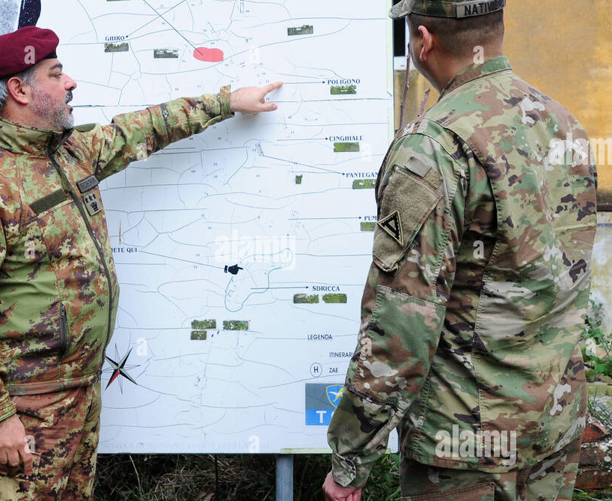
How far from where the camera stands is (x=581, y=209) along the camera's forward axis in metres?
2.15

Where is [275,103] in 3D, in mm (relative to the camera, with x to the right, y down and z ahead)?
(-109, -519, 2866)

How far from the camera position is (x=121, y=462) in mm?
3714

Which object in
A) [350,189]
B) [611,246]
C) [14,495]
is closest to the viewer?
[14,495]

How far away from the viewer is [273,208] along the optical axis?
289 cm

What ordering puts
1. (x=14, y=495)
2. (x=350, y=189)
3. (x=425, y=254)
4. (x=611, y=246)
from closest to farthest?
(x=425, y=254)
(x=14, y=495)
(x=350, y=189)
(x=611, y=246)

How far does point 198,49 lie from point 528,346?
5.26 feet

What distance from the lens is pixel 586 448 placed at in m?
3.41

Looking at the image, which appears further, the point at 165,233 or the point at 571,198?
the point at 165,233

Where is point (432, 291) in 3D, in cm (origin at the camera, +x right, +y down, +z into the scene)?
(30, 10, 192)

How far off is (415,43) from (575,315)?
833mm

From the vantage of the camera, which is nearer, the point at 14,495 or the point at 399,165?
the point at 399,165

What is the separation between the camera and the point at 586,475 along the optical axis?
3401 millimetres

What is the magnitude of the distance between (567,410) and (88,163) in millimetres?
1676

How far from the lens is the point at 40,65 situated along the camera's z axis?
2553 mm

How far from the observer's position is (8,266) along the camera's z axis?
2.40 meters

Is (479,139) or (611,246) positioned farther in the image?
(611,246)

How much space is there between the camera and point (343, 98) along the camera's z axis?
9.46 feet

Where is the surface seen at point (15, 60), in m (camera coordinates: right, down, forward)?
(-0.91, -0.59, 2.48)

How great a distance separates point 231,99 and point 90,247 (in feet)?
2.42

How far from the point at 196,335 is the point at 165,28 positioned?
112 centimetres

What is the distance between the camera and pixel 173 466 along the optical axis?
12.3 ft

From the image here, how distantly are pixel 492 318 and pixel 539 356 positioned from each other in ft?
0.56
